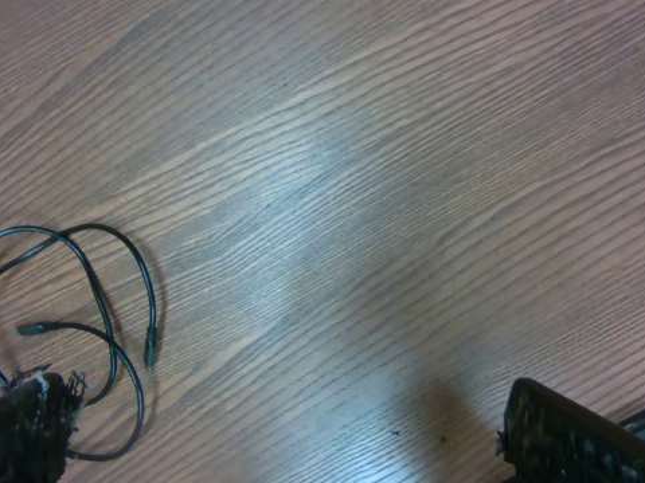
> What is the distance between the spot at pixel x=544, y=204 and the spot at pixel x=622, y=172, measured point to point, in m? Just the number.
0.067
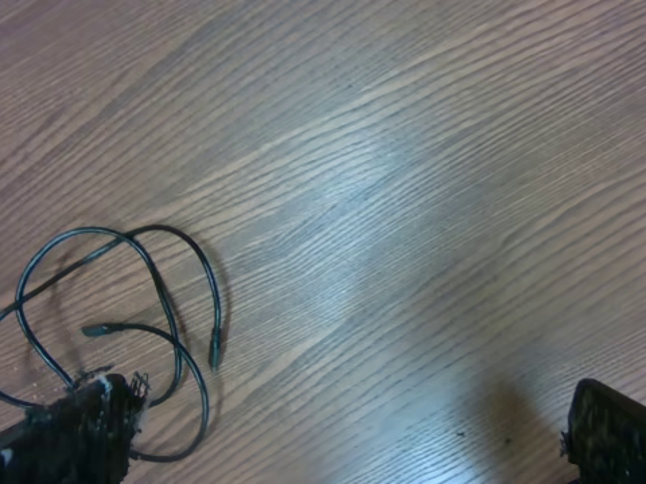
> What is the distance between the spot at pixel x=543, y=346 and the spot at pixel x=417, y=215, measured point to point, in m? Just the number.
0.149
